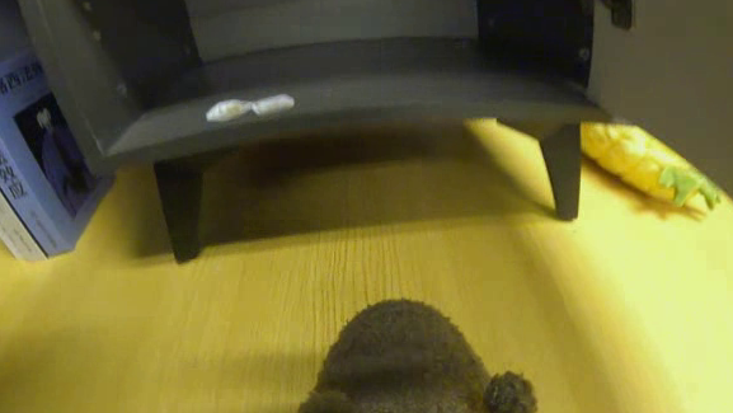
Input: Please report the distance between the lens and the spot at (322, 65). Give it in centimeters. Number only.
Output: 35.8
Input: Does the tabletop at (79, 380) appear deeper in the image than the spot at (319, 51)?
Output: No
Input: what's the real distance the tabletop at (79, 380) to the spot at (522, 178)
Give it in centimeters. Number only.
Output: 44.9
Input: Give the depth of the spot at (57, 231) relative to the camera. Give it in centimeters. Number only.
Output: 37.3
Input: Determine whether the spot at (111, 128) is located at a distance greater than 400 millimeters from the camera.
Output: No
